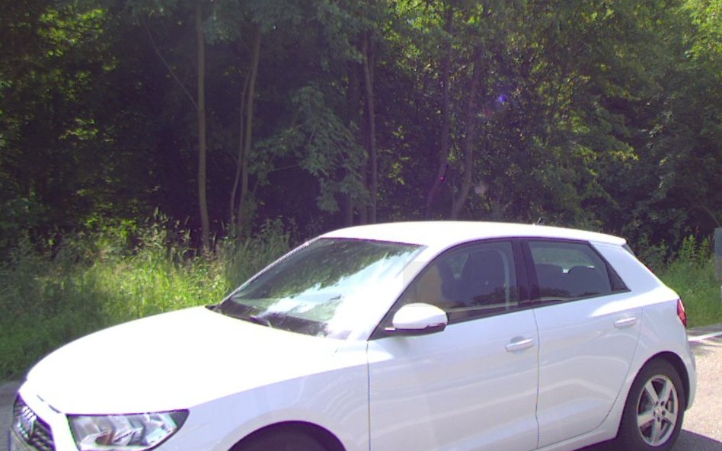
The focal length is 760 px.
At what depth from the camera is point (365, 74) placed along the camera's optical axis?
16.1 m

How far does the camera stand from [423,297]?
421 centimetres

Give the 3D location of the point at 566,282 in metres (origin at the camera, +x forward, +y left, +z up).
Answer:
(4.63, -1.28, -0.34)

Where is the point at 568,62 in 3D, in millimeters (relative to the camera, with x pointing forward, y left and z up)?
(19373, -5475, 4128)

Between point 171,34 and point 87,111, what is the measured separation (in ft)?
8.31

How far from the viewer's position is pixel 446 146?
69.3ft

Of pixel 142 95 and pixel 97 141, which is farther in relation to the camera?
pixel 142 95

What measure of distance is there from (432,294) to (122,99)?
47.6 feet

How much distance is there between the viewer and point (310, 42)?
1434 centimetres

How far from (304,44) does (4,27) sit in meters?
6.39

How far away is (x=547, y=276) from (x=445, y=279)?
999 mm

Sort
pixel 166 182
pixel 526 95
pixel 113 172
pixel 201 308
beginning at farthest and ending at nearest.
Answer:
pixel 166 182 > pixel 526 95 > pixel 113 172 > pixel 201 308

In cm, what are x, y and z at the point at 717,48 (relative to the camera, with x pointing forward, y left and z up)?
(3008, -1475, 705)

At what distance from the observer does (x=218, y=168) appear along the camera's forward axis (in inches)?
913

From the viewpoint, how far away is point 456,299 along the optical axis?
172 inches

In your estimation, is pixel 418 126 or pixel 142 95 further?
pixel 418 126

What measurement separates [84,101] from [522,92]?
1058cm

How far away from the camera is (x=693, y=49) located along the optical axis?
2800 cm

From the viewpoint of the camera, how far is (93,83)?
52.3 ft

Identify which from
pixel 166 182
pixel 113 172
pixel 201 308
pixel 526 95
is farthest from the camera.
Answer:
pixel 166 182

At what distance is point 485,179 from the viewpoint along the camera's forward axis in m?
19.2

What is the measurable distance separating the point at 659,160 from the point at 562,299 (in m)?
28.5
